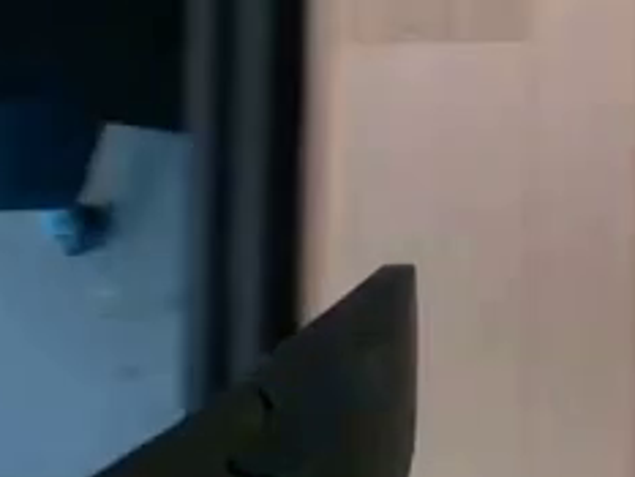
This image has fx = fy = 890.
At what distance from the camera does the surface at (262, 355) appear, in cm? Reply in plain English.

Measured from the camera, the surface at (262, 355) is 19.6 cm away.

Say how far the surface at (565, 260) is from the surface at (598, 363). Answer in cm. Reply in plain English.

A string stretched from the surface at (565, 260) to the surface at (598, 363) would measure 2.1 cm.

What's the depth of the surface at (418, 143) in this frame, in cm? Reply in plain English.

The camera sees the surface at (418, 143) at a depth of 18.3 cm.

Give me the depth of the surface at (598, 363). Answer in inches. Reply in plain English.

The camera is separated from the surface at (598, 363) by 6.7 in.

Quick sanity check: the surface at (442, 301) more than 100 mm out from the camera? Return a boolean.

true

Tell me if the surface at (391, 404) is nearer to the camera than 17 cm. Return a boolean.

true

